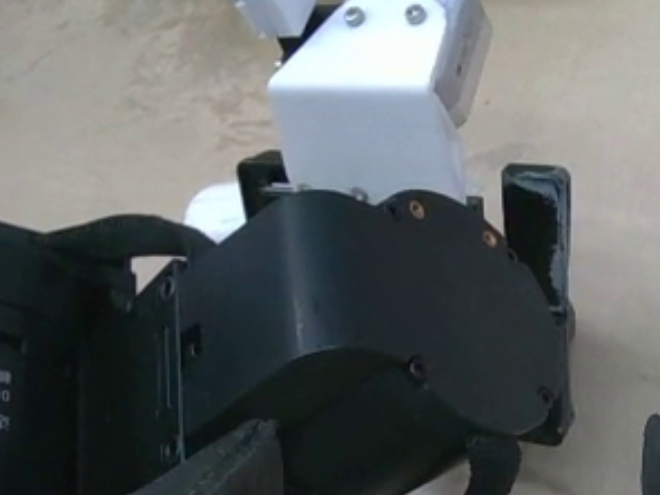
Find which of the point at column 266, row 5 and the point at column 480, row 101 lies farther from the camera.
point at column 480, row 101
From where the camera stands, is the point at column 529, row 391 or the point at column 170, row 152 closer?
point at column 529, row 391
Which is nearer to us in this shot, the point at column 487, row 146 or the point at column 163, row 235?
point at column 163, row 235
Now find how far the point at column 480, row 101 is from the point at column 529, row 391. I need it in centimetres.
30.3
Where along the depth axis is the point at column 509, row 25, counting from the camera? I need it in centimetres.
47.2
